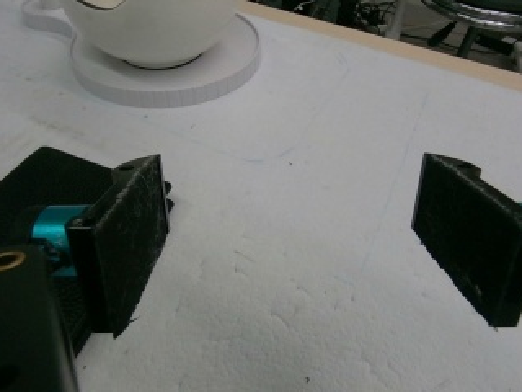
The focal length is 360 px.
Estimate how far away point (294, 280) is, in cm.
18.3
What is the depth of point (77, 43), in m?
0.31
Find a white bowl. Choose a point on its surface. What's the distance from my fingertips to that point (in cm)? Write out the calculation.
Where the fingertips would meet: at (290, 216), depth: about 11.2 cm
White bowl: at (155, 33), depth: about 24.0 cm
Ahead = object depth - fingertip depth = 24.0 - 11.2 = 12.8 cm
Right of the fingertips: about -8.1 cm
Down from the fingertips: about -11.7 cm
Total distance = sqrt(ahead^2 + right^2 + down^2) = sqrt(12.8^2 + (-8.1)^2 + (-11.7)^2) = 19.1 cm
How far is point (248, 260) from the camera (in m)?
0.19
